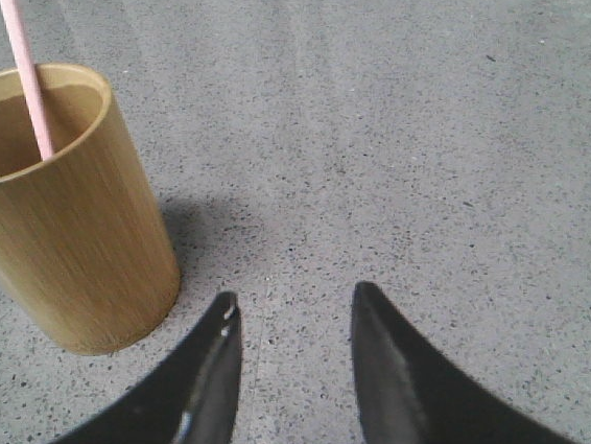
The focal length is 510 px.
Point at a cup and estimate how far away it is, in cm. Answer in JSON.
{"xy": [67, 229], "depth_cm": 20.7}
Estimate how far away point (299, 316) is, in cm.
28.1
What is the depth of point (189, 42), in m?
0.496
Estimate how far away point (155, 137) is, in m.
0.398
